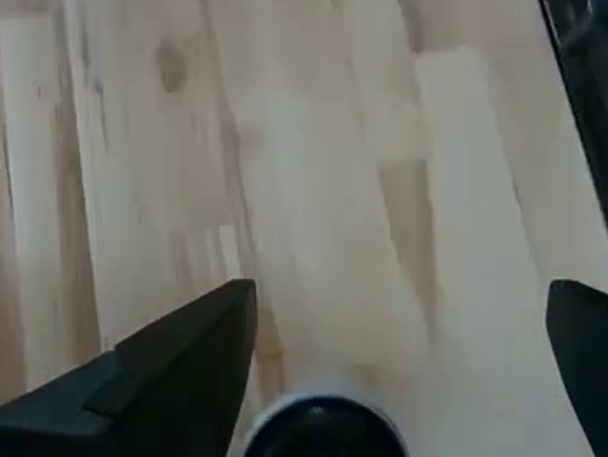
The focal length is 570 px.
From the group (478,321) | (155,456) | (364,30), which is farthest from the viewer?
(364,30)

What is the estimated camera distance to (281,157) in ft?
1.169

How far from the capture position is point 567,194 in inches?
13.38

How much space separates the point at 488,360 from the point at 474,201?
96mm

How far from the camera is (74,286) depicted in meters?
0.352

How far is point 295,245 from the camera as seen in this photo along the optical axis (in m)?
0.347

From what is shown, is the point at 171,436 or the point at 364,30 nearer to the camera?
the point at 171,436

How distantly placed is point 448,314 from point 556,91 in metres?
0.162

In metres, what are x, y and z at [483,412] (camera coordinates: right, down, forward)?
(0.105, 0.107, 0.323)

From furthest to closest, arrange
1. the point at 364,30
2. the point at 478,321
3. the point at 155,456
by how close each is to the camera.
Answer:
the point at 364,30, the point at 478,321, the point at 155,456

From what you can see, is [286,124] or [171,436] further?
[286,124]

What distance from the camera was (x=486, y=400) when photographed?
12.76 inches

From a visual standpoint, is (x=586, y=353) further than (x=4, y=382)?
No

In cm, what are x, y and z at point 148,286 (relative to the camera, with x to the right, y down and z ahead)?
(-9.1, 3.5, 34.9)

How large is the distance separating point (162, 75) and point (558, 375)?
1.010 feet

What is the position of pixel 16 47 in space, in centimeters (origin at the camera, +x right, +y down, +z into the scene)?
(-18.6, -11.8, 38.0)

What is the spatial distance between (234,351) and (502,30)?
33.8 centimetres

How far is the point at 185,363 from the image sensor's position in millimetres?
77

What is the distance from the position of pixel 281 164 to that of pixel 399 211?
0.261 ft

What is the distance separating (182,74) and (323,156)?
0.107 m

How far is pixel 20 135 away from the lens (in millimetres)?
370

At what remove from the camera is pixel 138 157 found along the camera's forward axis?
36.2 cm

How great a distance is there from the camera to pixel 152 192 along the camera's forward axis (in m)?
0.358
